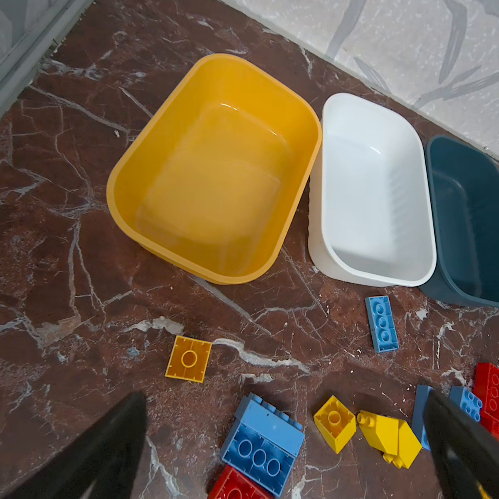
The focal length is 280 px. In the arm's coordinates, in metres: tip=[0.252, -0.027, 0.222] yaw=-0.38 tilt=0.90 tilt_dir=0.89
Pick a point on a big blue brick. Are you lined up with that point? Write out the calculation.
Big blue brick: pixel (259, 416)
Where the gripper would land if lowered straight down: (207, 382)
Gap right in the picture: about 0.046 m
Gap up in the picture: about -0.027 m
Picture right, in the arm's axes = (cos(yaw), sin(yaw)) = (cos(-0.38), sin(-0.38)) = (0.929, -0.371)
Picture up, in the arm's axes = (-sin(yaw), cos(yaw)) = (0.371, 0.929)
Move = gap right * picture right + gap up * picture up = 0.046 * (0.929, -0.371) + (-0.027) * (0.371, 0.929) = (0.033, -0.042) m
Goal = tip + move = (0.252, -0.027) + (0.033, -0.042) = (0.285, -0.069) m
Length of the move = sqrt(0.033^2 + (-0.042)^2) = 0.053 m
Lined up (within 0.02 m)? 0.053 >= 0.02, so no
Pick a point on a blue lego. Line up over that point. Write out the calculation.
Blue lego: pixel (379, 307)
Where the gripper would land if lowered straight down: (207, 382)
Gap right in the picture: about 0.213 m
Gap up in the picture: about 0.081 m
Picture right, in the arm's axes = (cos(yaw), sin(yaw)) = (cos(-0.38), sin(-0.38)) = (0.929, -0.371)
Picture up, in the arm's axes = (-sin(yaw), cos(yaw)) = (0.371, 0.929)
Move = gap right * picture right + gap up * picture up = 0.213 * (0.929, -0.371) + 0.081 * (0.371, 0.929) = (0.228, -0.004) m
Goal = tip + move = (0.252, -0.027) + (0.228, -0.004) = (0.480, -0.031) m
Length of the move = sqrt(0.228^2 + (-0.004)^2) = 0.228 m
Lined up already (within 0.02 m)? 0.228 >= 0.02, so no
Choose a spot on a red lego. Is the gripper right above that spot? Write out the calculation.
Red lego: pixel (490, 378)
Where the gripper would land if lowered straight down: (207, 382)
Gap right in the picture: about 0.380 m
Gap up in the picture: about -0.003 m
Picture right, in the arm's axes = (cos(yaw), sin(yaw)) = (cos(-0.38), sin(-0.38)) = (0.929, -0.371)
Picture up, in the arm's axes = (-sin(yaw), cos(yaw)) = (0.371, 0.929)
Move = gap right * picture right + gap up * picture up = 0.380 * (0.929, -0.371) + (-0.003) * (0.371, 0.929) = (0.352, -0.144) m
Goal = tip + move = (0.252, -0.027) + (0.352, -0.144) = (0.604, -0.171) m
Length of the move = sqrt(0.352^2 + (-0.144)^2) = 0.380 m
Lined up (within 0.02 m)? 0.380 >= 0.02, so no
